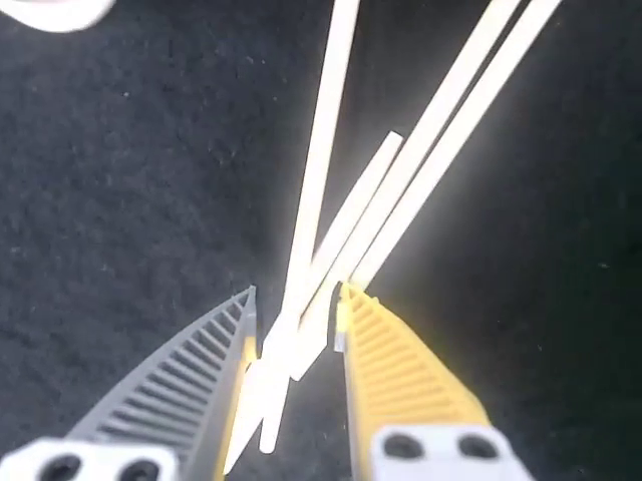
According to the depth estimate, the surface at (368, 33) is one hundred twenty-two millimetres from the camera.
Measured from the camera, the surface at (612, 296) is one hundred twenty-six millimetres away.
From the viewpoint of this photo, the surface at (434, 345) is one hundred thirty-four millimetres away.
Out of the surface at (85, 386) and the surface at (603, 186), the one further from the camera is the surface at (85, 386).
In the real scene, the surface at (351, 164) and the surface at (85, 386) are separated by one hundred thirteen millimetres, point to point.
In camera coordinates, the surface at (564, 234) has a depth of one hundred twenty-five millimetres.
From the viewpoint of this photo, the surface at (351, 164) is one hundred twenty-eight millimetres away.
